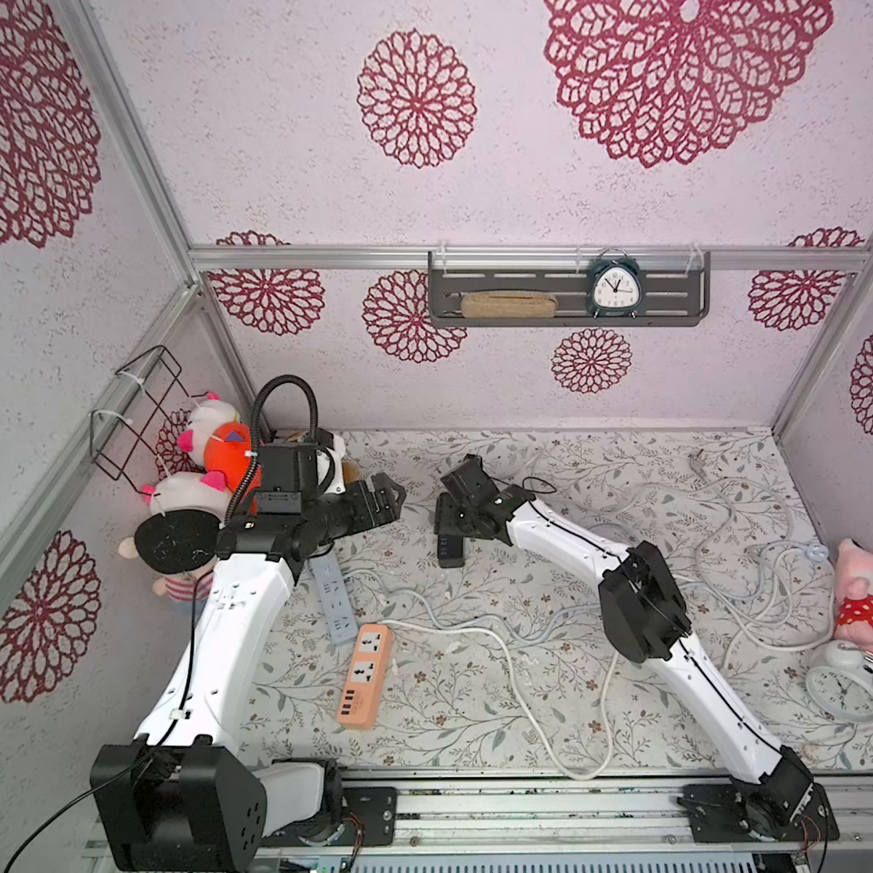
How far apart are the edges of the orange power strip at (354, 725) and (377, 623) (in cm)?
15.7
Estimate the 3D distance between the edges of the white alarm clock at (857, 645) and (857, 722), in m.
0.13
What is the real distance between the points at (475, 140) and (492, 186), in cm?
7.2
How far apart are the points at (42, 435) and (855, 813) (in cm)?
120.3
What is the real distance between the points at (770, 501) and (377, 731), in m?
0.87
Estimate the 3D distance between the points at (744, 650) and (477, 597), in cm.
46.5
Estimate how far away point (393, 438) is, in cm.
123.7
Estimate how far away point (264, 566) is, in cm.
51.5
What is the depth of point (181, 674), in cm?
44.2
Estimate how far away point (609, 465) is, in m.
1.19
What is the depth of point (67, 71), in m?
0.70
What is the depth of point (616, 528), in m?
1.06
